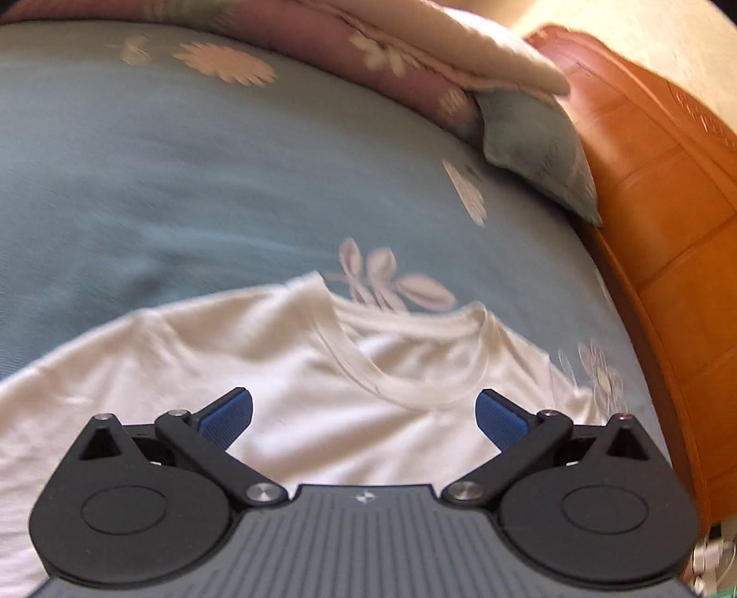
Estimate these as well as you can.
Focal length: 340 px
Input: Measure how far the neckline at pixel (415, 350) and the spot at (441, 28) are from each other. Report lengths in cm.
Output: Close to 62.1 cm.
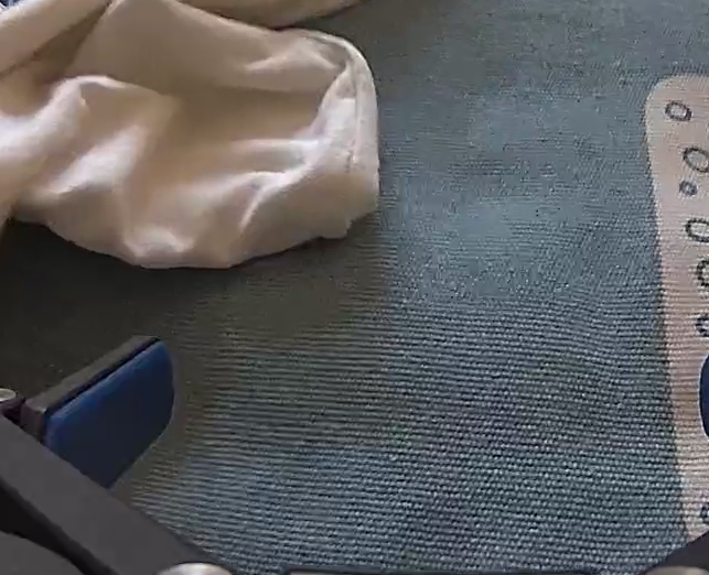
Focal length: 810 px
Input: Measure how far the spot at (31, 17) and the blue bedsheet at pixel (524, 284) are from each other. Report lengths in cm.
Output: Close to 15.1 cm.
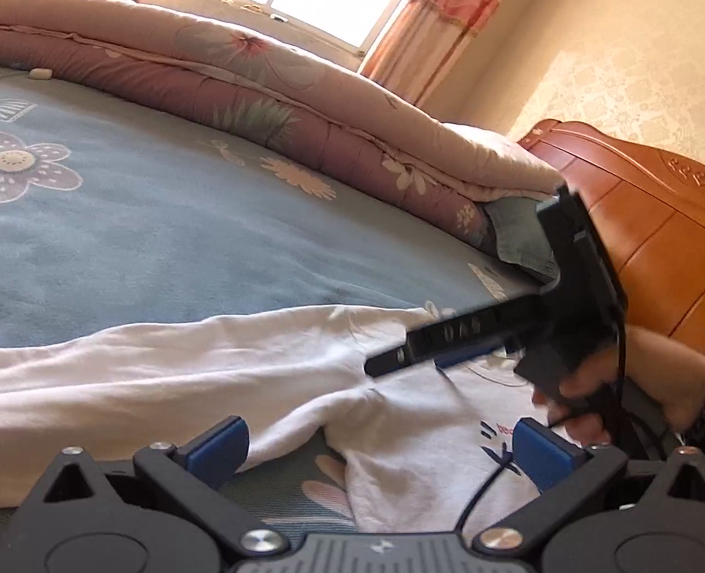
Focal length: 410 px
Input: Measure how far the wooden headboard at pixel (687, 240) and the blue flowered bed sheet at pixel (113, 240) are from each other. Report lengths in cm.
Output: Close to 128.1 cm.
